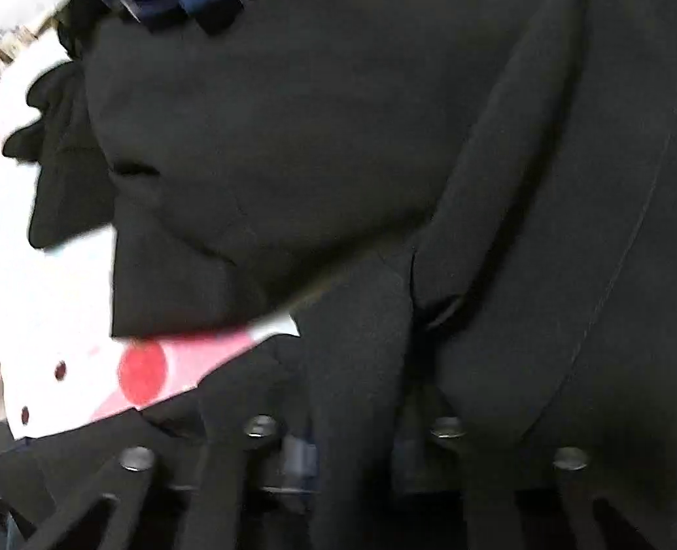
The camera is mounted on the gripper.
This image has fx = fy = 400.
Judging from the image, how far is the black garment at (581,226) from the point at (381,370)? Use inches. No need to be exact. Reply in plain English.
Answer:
Between the black garment at (581,226) and the point at (381,370), the distance is 3 inches.
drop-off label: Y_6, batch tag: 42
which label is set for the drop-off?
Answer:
the drop-off label is Y_6.
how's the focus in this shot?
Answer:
soft and a bit blurry
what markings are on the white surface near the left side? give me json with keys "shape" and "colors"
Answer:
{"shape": "round spots", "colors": ["red", "dark brown"]}
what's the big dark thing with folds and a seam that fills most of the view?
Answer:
it looks like a piece of black fabric, probably a garment.
